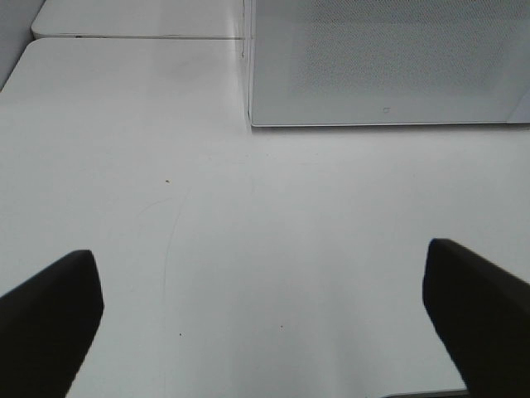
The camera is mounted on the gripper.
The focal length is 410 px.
gripper line-up move for the white microwave at (330,62) (m; positive means right and down) = [+0.082, -0.032]
